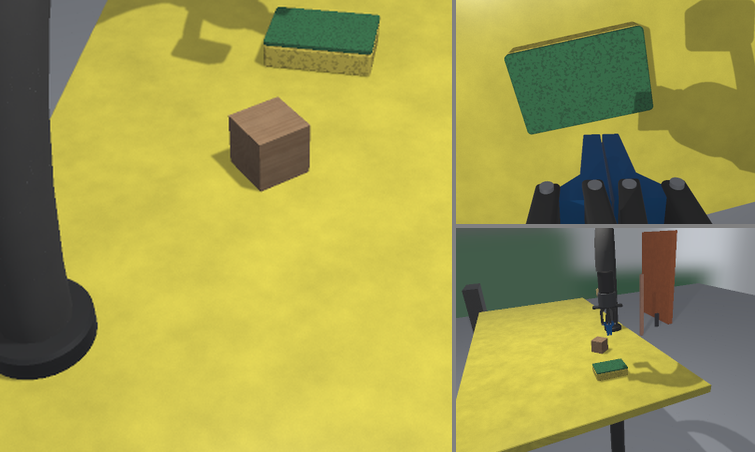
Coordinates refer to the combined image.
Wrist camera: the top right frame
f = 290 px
range to the sponge seen at (581, 78): 0.238 m
pixel (460, 179) depth: 0.302 m
3D distance between pixel (624, 59) and the sponge seen at (581, 78): 0.038 m
range to pixel (514, 131): 0.286 m
estimated 3D distance, pixel (717, 208) to pixel (724, 40): 0.197 m
